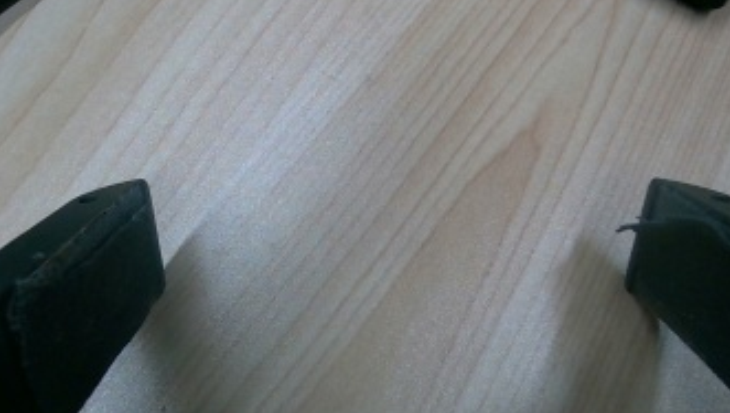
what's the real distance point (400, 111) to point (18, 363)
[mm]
87
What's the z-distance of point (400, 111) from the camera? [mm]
113
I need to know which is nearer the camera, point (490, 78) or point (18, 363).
point (18, 363)
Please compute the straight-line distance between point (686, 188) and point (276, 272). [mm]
76
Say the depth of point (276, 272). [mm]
99
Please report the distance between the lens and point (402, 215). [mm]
104
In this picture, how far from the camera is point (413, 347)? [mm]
94
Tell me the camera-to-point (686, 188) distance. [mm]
79
